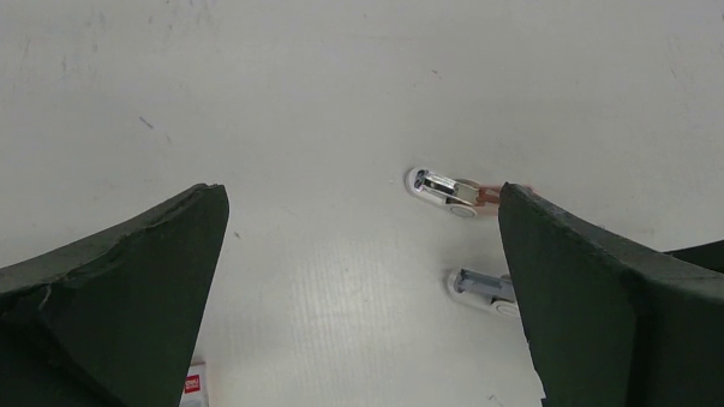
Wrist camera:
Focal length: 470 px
- the small red-and-white cardboard box at x=195, y=401 camera range (cm): 30.6
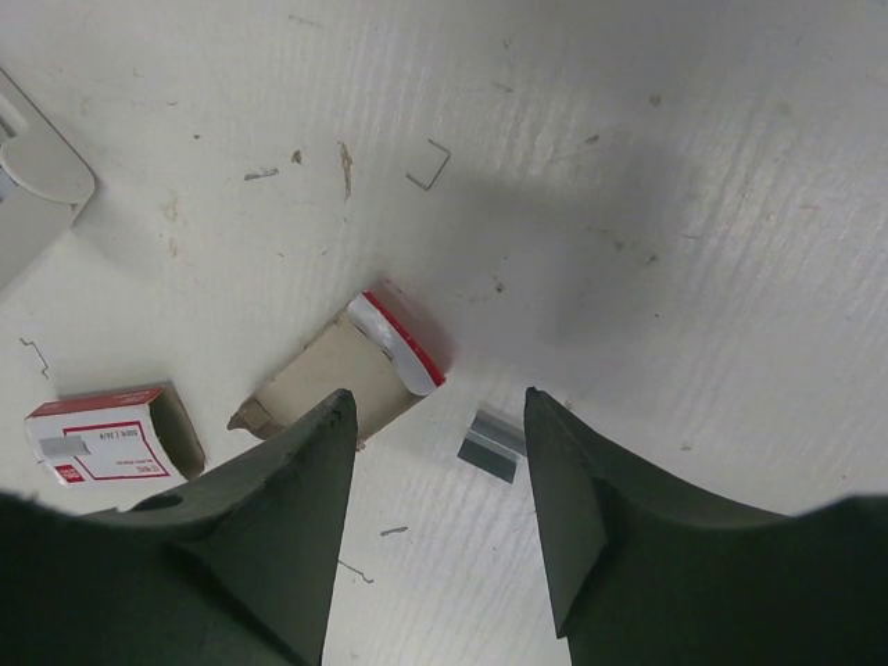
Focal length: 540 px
- the box at x=128, y=437 camera range (cm): 20.5
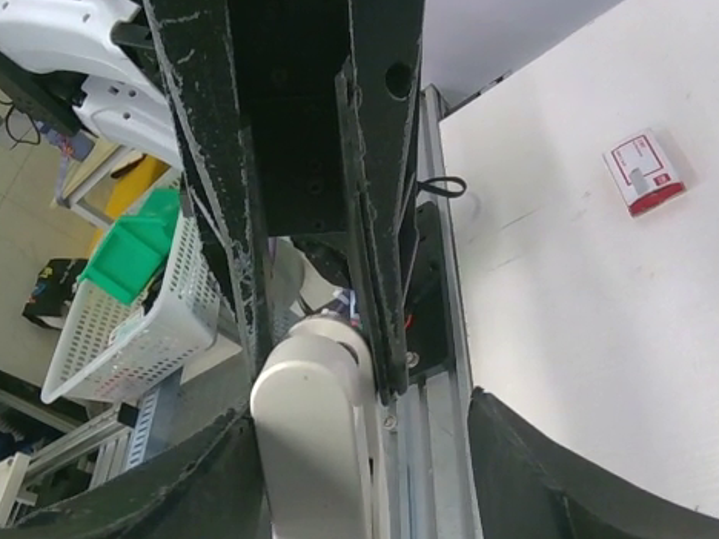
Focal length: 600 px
- the small red-and-white box at x=641, y=169 camera range (cm): 43.6
